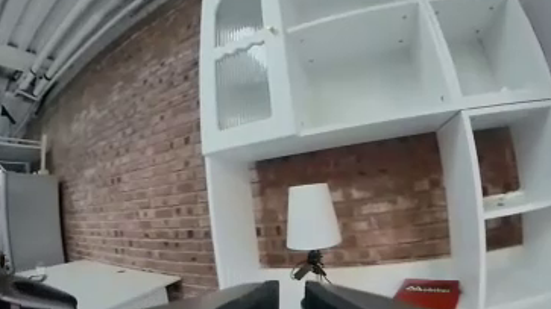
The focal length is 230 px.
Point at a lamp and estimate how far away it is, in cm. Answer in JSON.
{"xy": [313, 226], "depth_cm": 59.7}
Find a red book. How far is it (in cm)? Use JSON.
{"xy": [428, 293], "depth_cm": 53.9}
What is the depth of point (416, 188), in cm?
76.5
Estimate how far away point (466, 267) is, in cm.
50.9
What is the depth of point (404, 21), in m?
0.589
